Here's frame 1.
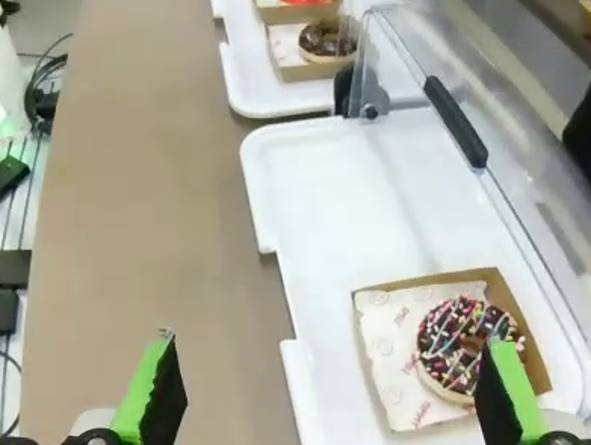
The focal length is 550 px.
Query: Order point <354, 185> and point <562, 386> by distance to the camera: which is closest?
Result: point <562, 386>
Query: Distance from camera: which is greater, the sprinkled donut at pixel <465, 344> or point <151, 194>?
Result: point <151, 194>
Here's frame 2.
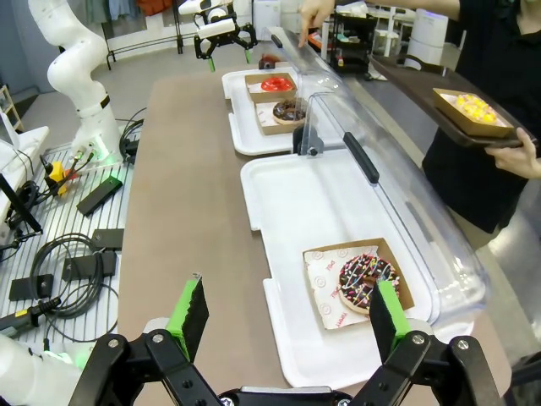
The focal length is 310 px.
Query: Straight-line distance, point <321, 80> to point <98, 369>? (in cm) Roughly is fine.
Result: 60
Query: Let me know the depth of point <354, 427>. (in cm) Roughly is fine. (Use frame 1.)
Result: 41
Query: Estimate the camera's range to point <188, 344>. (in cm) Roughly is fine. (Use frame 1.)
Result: 47
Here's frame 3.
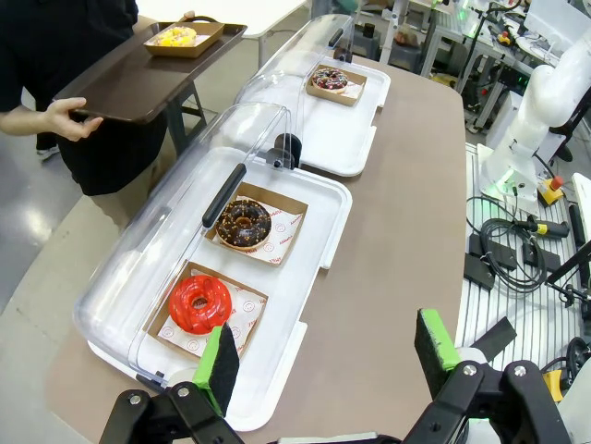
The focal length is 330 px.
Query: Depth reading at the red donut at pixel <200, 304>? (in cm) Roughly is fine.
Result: 47
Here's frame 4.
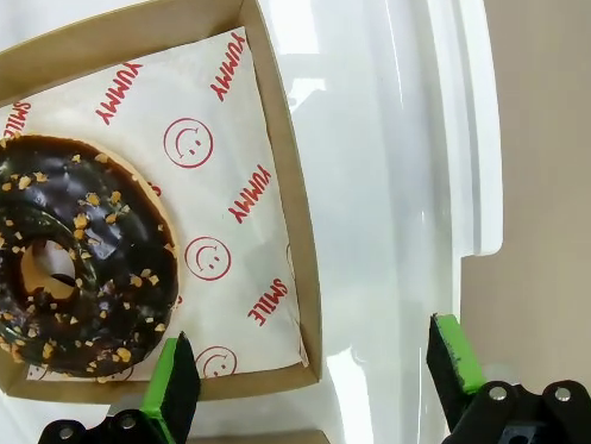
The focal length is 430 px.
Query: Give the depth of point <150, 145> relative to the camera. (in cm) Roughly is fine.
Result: 14
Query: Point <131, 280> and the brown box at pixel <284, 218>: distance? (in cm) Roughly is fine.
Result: 6
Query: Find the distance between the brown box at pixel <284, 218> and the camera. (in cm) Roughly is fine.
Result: 15
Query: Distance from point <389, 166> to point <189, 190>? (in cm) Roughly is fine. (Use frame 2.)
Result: 40
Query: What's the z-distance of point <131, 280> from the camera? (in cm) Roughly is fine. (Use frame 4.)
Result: 13
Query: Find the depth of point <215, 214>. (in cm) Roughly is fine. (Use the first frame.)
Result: 58
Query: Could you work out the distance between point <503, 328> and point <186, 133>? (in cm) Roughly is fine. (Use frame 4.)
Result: 17
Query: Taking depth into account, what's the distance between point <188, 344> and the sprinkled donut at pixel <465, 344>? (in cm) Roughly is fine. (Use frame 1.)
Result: 24
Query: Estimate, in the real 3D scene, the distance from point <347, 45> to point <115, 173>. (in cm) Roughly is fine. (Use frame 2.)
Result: 259
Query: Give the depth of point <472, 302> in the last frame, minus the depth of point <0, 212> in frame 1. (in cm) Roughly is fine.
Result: -60
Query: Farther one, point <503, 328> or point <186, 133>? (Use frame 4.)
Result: point <503, 328>
